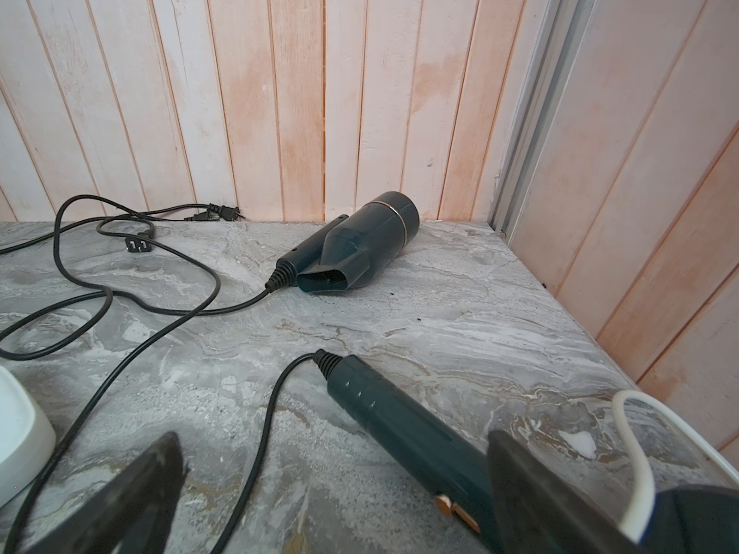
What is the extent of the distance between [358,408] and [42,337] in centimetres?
29.8

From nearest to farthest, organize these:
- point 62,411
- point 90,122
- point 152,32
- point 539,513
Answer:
point 539,513
point 62,411
point 152,32
point 90,122

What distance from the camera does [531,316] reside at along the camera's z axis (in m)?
0.338

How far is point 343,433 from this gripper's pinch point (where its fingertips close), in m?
0.135

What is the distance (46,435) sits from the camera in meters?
0.174

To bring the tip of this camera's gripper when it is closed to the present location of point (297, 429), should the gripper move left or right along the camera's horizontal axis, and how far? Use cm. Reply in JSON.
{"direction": "left", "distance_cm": 4.2}

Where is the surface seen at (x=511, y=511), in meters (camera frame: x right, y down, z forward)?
(0.037, 0.058, 0.088)

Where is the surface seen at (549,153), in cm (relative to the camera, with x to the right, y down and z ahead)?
(24.2, -15.8, 44.9)

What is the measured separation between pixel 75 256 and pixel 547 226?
24.68 inches

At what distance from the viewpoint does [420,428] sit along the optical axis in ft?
0.631

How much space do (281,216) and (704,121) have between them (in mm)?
470

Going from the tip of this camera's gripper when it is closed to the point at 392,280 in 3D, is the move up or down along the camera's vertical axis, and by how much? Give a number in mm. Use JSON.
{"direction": "up", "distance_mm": 46}

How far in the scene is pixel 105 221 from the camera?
410mm

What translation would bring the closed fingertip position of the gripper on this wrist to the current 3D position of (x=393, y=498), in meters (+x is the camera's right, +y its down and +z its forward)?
(0.023, 0.076, 0.097)

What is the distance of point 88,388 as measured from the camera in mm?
221

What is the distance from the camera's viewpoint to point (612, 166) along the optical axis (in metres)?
0.364

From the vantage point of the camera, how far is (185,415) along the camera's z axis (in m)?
0.215

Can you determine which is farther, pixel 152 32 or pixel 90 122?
pixel 90 122

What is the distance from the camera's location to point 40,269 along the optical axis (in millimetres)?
329

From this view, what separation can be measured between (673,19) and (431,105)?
22.8 cm

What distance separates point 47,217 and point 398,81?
1.920 feet

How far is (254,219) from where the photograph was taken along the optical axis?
19.38 inches

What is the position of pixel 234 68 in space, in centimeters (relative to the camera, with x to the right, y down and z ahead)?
(-17.8, -25.5, 38.5)

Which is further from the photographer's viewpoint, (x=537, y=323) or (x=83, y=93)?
(x=83, y=93)

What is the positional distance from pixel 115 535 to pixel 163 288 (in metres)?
0.315

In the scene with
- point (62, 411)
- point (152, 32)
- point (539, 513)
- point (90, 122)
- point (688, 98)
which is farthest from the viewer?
point (90, 122)

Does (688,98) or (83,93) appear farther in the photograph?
(83,93)
